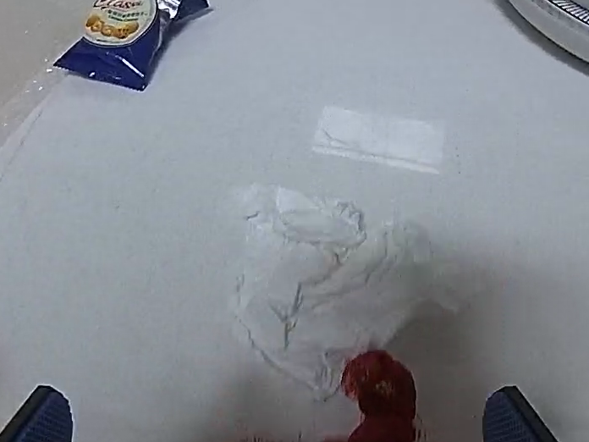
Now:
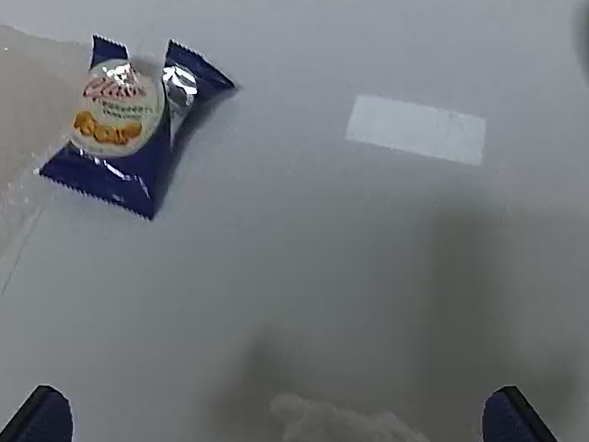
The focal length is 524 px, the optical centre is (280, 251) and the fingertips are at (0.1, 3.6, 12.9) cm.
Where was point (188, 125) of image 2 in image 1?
[173, 31]
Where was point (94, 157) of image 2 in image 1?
[100, 47]
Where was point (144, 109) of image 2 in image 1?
[140, 14]
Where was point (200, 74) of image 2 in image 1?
out of view
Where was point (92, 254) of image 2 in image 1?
[94, 118]
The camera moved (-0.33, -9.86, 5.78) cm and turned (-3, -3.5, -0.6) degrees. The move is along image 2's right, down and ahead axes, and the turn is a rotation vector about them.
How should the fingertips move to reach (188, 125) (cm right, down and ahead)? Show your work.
Same point in image 1: (173, 31)
Lens distortion: too large to triangulate
Depth ≈ 26.5 cm
Right of the camera ≈ -4.8 cm
Down from the camera ≈ -6.5 cm
Offset = (right, down, depth) − fingertips = (-4.8, -6.5, 26.5) − (0.1, 3.6, 12.9) = (-4.9, -10.1, 13.6) cm
If I closed now, would that point be between the fingertips? no
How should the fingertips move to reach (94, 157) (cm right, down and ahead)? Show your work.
Same point in image 1: (100, 47)
Lens distortion: too large to triangulate
Depth ≈ 23.7 cm
Right of the camera ≈ -8.9 cm
Down from the camera ≈ -4.5 cm
Offset = (right, down, depth) − fingertips = (-8.9, -4.5, 23.7) − (0.1, 3.6, 12.9) = (-9.0, -8.1, 10.8) cm
If I closed now, would that point be between the fingertips? no
